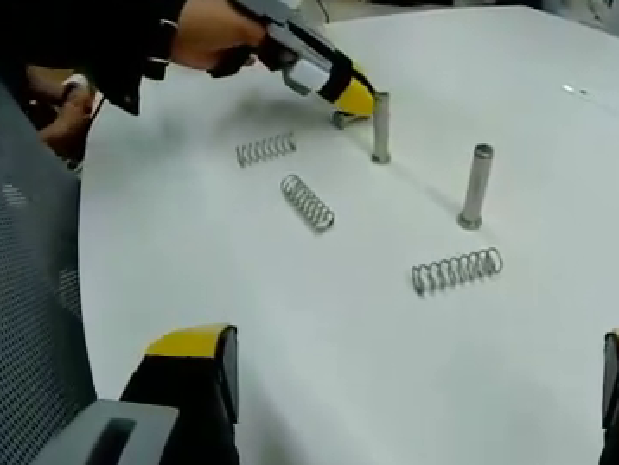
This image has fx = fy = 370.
Input: Could you estimate how far the surface at (574,152) is from the camera? Reply in plain English.
Output: Depth: 26.7 cm.
Input: What's the depth of the surface at (502,220) in this frame? Reply in plain English.
Output: Roughly 22.4 cm.
Input: I'd like the distance from the camera to the springs at (457,270). Reply in plain English.
Output: The camera is 20.1 cm from the springs at (457,270).
Input: Say whether the surface at (206,225) sits closer to the lens than the surface at (156,286) does. Answer yes or no.
Output: No.
Input: Work out how far the surface at (483,76) is from the camera's viewpoint. Reply in plain English.
Output: Close to 40.8 cm.
Input: Estimate depth: the surface at (320,396). Reply in plain English.
Output: 16.2 cm from the camera.
Input: Please tell me the depth of the surface at (172,52) as seen from the camera. Reply in plain English.
Output: Roughly 27.1 cm.
Input: How distant is the springs at (457,270) from the surface at (156,286)? Reply in plain English.
Output: Roughly 18.7 cm in a straight line.
